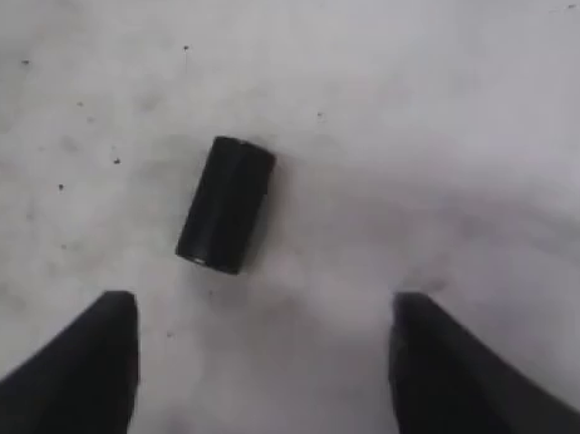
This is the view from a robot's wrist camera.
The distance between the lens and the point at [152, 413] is 0.17 meters.
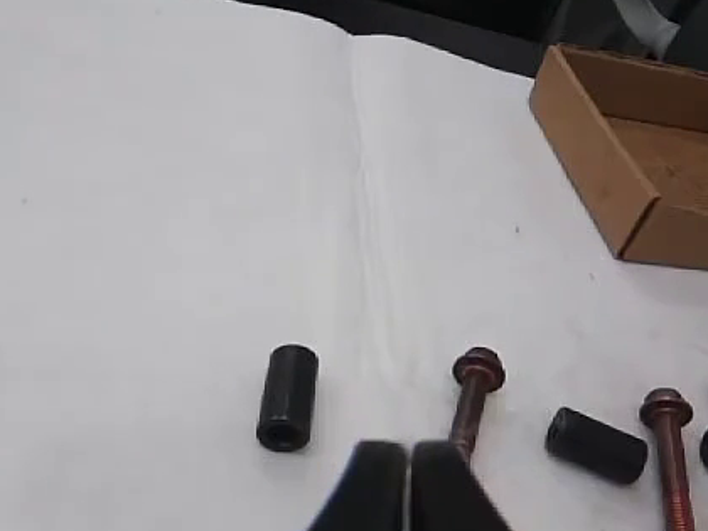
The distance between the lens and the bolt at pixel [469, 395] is 0.30 meters.
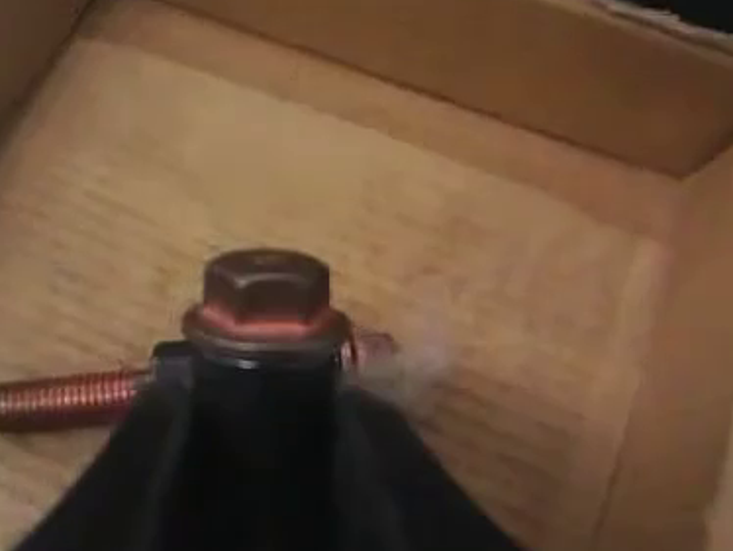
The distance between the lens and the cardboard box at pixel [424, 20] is 0.21 meters.
